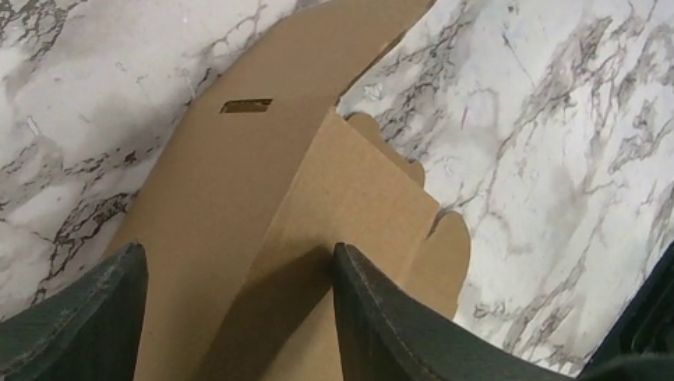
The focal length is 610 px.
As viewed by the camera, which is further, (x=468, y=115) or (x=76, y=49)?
(x=468, y=115)

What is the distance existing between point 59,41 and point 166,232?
74 mm

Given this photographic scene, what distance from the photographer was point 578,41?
0.38m

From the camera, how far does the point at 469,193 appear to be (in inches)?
12.97

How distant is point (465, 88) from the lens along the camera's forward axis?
31.4 centimetres

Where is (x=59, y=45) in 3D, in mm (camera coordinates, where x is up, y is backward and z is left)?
(46, -181, 87)

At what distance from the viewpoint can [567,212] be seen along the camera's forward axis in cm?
39.8

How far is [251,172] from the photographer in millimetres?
148

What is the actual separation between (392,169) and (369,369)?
0.227 feet

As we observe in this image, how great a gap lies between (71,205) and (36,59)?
0.158ft

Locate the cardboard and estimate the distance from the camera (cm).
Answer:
(256,189), 14.4 cm

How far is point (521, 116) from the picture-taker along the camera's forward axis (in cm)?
35.0

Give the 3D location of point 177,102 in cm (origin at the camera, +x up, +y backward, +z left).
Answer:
(3.1, -21.1, 5.7)

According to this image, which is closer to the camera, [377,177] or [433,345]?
[433,345]

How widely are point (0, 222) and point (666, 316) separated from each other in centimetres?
49.1

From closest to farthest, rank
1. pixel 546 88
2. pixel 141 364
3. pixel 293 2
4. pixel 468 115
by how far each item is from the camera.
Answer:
pixel 141 364 → pixel 293 2 → pixel 468 115 → pixel 546 88

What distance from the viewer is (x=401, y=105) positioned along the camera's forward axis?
0.29 meters

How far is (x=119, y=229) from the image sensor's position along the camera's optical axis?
20.0 cm
